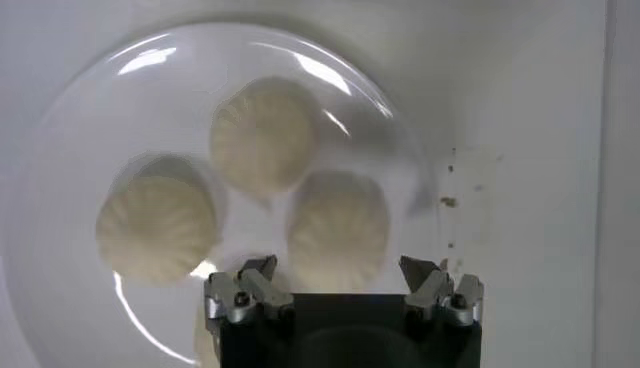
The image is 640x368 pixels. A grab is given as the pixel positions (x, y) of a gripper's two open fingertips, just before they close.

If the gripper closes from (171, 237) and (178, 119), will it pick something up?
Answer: No

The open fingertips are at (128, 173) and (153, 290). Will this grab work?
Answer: Yes

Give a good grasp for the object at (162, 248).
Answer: [[136, 172], [184, 282]]

